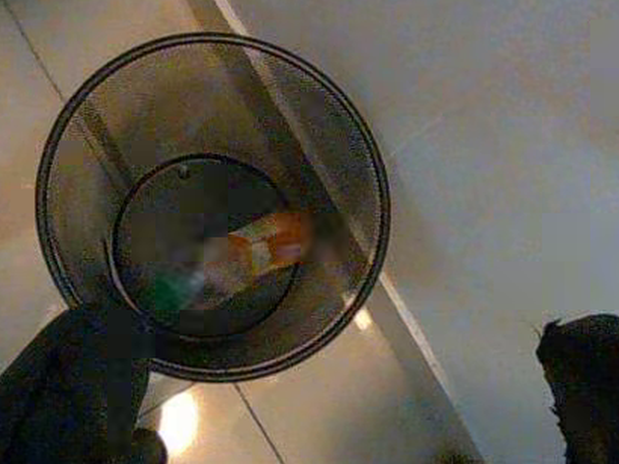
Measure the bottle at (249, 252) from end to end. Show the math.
Physical span ≈ 19.4 cm
Edge pixels: (148, 307), (308, 221)
Apparent span = sqrt((308 - 148)^2 + (307 - 221)^2) = 182 px
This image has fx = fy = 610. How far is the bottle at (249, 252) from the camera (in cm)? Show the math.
Depth = focal length * physical span / apparent span = 610 * 19.4 / 182 = 65.0 cm
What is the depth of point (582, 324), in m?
0.095
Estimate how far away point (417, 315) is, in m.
0.636
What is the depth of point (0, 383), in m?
0.071
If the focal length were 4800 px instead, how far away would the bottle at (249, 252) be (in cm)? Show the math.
Depth = focal length * physical span / apparent span = 4800 * 19.4 / 182 = 511.6 cm
